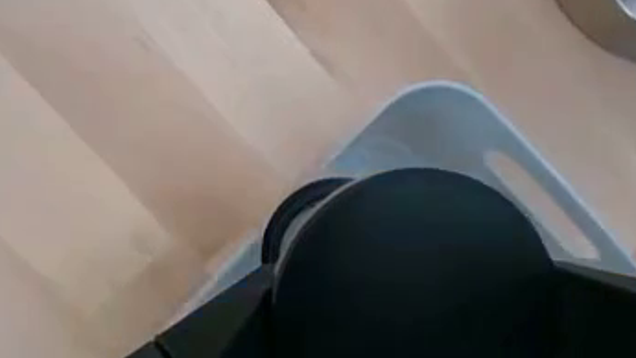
Camera-to-surface at x=253, y=309 range?
a. 8.5 centimetres
b. 13.7 centimetres
-> a. 8.5 centimetres
Which object has the greater depth, the grey tray at pixel x=439, y=120 or the black round cap at pixel x=412, y=312?
a. the grey tray
b. the black round cap
-> a. the grey tray
Depth reading at the surface at x=28, y=15?
a. 14.9 centimetres
b. 24.1 centimetres
-> b. 24.1 centimetres
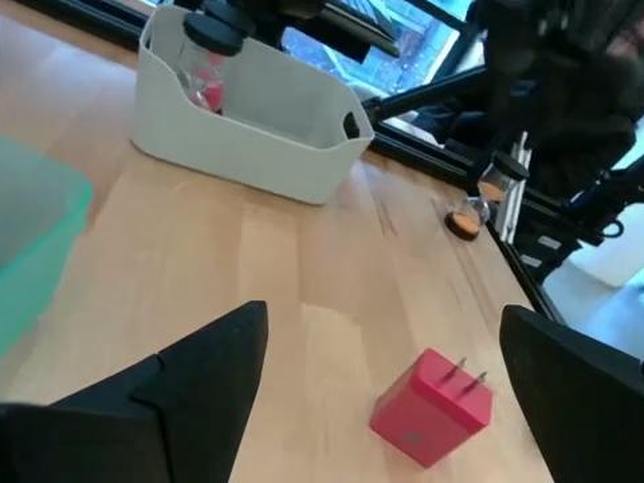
Camera-to-surface at x=427, y=416 range?
a. 45.9 centimetres
b. 23.3 centimetres
-> b. 23.3 centimetres
Which object has the greater depth, the surface at x=326, y=51 or the surface at x=514, y=156?
a. the surface at x=326, y=51
b. the surface at x=514, y=156
-> a. the surface at x=326, y=51
Depth reading at the surface at x=54, y=238?
a. 12.8 centimetres
b. 18.0 centimetres
-> b. 18.0 centimetres
